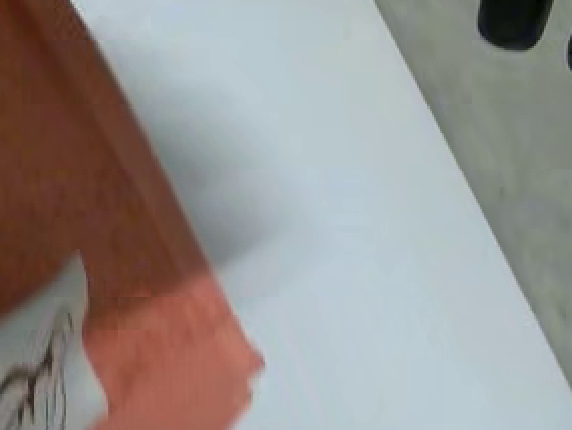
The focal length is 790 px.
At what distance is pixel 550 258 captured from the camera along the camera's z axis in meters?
0.556

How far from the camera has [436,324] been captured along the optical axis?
1.436 ft

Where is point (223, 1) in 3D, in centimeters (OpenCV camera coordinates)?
(-3.1, -10.7, 40.4)

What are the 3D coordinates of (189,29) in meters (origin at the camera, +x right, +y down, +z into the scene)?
(-0.044, -0.085, 0.369)

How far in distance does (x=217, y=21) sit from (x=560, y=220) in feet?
0.950

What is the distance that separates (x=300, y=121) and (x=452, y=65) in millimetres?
185

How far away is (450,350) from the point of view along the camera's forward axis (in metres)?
0.438

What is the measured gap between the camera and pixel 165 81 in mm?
338

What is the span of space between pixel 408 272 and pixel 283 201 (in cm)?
10.2

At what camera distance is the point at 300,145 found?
1.324 feet

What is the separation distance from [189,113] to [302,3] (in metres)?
0.158

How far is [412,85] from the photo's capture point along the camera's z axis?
0.556 meters

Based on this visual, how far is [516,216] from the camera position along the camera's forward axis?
55.9 centimetres

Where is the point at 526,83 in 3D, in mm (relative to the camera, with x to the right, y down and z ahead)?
(161, -88, 537)

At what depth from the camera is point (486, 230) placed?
0.560 meters

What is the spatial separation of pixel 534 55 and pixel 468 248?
13.5cm

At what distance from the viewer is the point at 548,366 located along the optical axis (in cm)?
55.2

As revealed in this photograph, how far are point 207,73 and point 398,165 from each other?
0.160 metres
